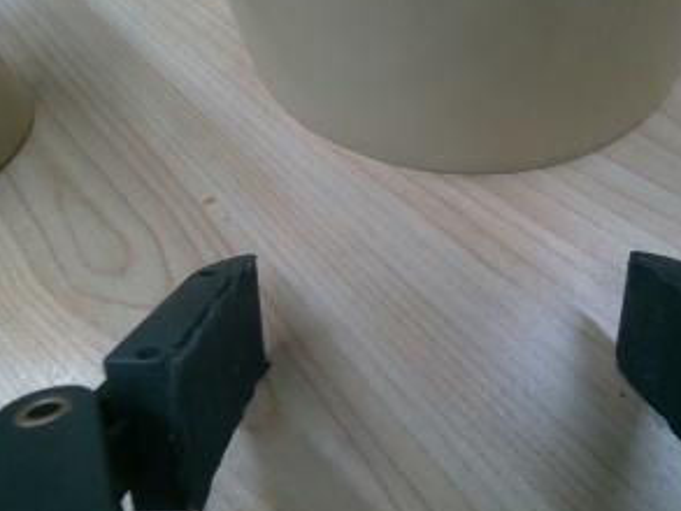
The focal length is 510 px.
Give me the depth of the point at (82, 1).
0.171 metres
Is the distance from the camera to the point at (384, 324) smaller than the distance from the camera to the point at (145, 87)? True or false?
True
Can you measure the point at (389, 154) to the point at (49, 49)?
0.112 metres
